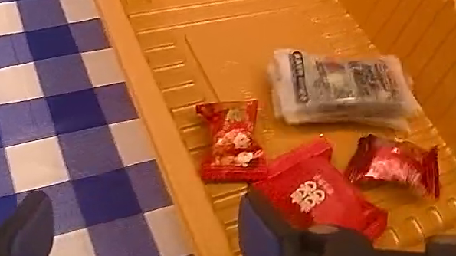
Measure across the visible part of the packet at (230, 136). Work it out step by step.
Physical size ≈ 4.1 cm
Opposite edges: (228, 102), (233, 181)
Apparent size = sqrt((233 - 228)^2 + (181 - 102)^2) = 79 px
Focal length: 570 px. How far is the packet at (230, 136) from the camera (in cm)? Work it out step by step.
Depth = focal length * physical size / apparent size = 570 * 4.1 / 79 = 29.6 cm
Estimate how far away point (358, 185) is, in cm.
28.4
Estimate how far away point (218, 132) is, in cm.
28.5
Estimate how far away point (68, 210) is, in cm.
26.4
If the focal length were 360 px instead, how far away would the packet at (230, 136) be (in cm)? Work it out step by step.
Depth = focal length * physical size / apparent size = 360 * 4.1 / 79 = 18.7 cm
